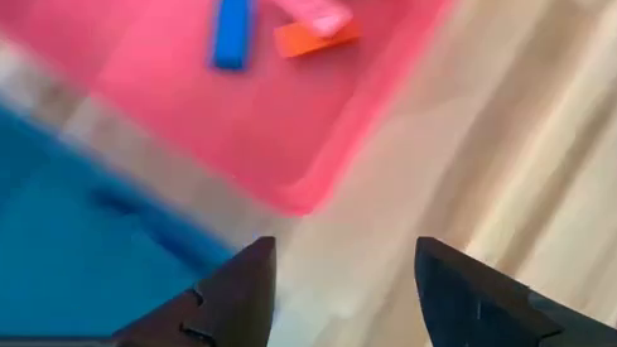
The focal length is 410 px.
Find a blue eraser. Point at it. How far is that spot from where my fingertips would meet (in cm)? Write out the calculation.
Where the fingertips would meet: pixel (353, 258), depth ≈ 11.0 cm
Blue eraser: pixel (235, 13), depth ≈ 25.3 cm
Forward = object depth - fingertip depth = 25.3 - 11.0 = 14.3 cm
Right of the fingertips ≈ -6.0 cm
Down from the fingertips ≈ -12.7 cm
Total distance = √(forward² + right² + down²) = √(14.3² + (-6.0)² + (-12.7)²) = 20.0 cm
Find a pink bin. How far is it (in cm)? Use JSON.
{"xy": [109, 13], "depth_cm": 25.4}
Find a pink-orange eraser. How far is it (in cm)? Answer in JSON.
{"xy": [297, 42], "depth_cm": 25.8}
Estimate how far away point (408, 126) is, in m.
0.279
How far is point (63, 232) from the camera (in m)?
0.254
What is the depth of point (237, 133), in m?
0.265
